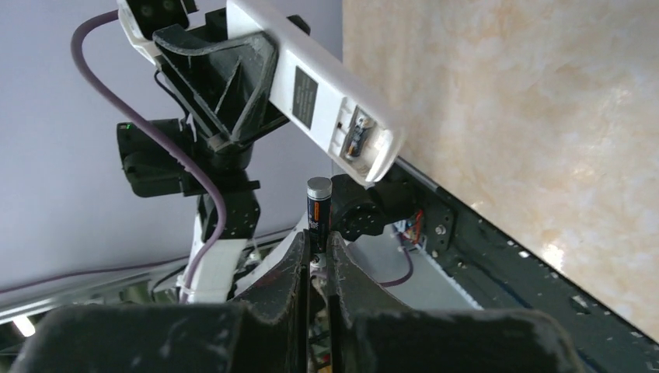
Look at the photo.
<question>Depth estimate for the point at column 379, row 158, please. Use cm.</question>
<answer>17.8 centimeters</answer>
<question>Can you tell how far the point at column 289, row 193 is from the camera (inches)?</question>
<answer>32.1 inches</answer>
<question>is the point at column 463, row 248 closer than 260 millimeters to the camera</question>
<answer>nope</answer>
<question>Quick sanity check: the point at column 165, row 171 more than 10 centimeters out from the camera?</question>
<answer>yep</answer>
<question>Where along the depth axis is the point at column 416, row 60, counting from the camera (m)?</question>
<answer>0.449 meters</answer>
